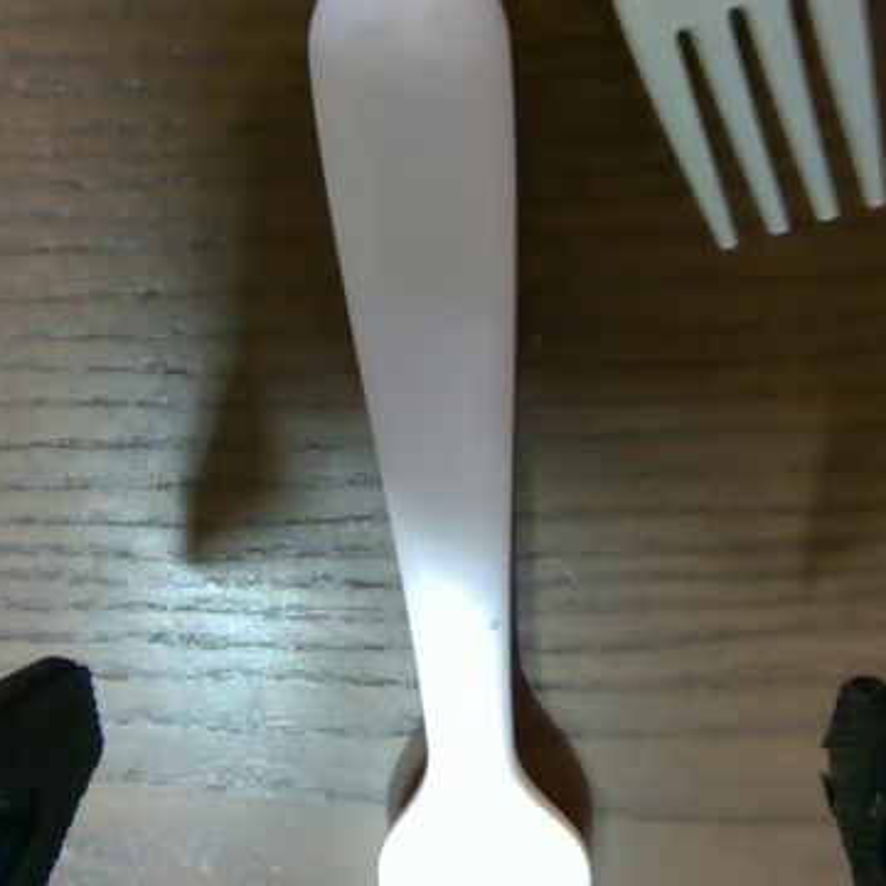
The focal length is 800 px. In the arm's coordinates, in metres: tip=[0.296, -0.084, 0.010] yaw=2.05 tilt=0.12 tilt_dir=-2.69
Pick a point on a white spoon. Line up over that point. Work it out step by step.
White spoon: pixel (409, 57)
Going straight down, the gripper lands at: (454, 644)
Error right in the image ≈ -0.005 m
Error up in the image ≈ 0.076 m
Image right, in the arm's axes = (cos(yaw), sin(yaw)) = (cos(2.05), sin(2.05)) = (-0.461, 0.887)
Image up, in the arm's axes = (-sin(yaw), cos(yaw)) = (-0.887, -0.461)
Move = error right · image right + error up · image up = -0.005 · (-0.461, 0.887) + 0.076 · (-0.887, -0.461) = (-0.065, -0.039) m
Target = tip + move = (0.296, -0.084) + (-0.065, -0.039) = (0.231, -0.123) m
Distance to move = √((-0.065)² + (-0.039)²) = 0.076 m
Already lined up (within 0.02 m)? 0.076 ≥ 0.02, so no
